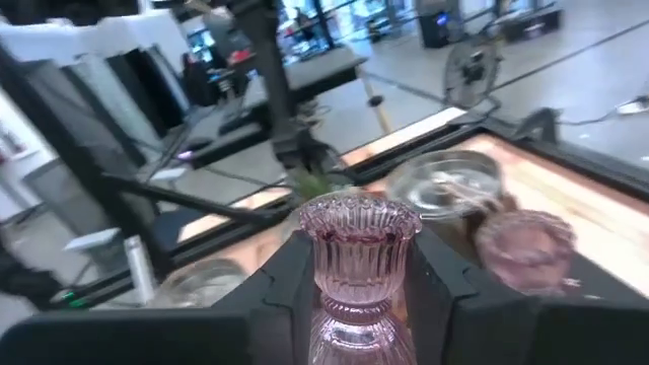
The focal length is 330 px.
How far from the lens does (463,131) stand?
2.316ft

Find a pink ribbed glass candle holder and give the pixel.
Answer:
[357,266]

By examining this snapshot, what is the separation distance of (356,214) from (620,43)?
14.745 ft

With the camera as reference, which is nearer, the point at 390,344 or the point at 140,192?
the point at 390,344

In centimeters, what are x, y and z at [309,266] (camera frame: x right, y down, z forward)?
(-0.3, 2.0, 8.2)

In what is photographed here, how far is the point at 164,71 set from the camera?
4.412 metres

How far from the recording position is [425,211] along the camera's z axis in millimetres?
202

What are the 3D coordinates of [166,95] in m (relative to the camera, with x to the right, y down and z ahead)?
(-2.120, -1.216, 4.493)

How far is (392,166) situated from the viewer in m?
0.695

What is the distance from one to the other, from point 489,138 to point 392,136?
0.779 ft

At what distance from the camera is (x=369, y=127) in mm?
3257

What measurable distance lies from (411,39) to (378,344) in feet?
20.207

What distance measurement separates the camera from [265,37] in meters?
0.567

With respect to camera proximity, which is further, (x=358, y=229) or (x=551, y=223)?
(x=551, y=223)

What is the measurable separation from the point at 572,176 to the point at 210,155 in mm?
1044

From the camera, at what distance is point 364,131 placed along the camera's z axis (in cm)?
322.6

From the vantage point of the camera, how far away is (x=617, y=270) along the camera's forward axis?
35.7 centimetres

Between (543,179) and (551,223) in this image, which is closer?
(551,223)
